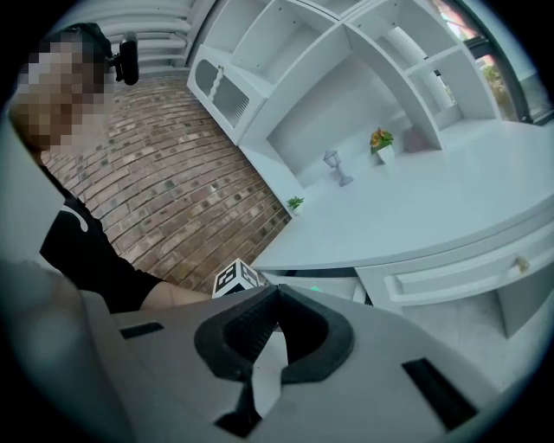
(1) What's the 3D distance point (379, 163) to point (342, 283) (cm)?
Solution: It comes to 56.6 cm.
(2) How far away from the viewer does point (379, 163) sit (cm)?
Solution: Maybe 49.6 cm.
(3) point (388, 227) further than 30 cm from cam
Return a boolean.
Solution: false
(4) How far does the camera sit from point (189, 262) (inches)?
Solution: Close to 18.4 in.
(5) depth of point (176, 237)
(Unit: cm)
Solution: Point (176, 237) sits about 46.2 cm away.
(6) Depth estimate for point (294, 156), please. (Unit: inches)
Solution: It's roughly 31.7 in from the lens.
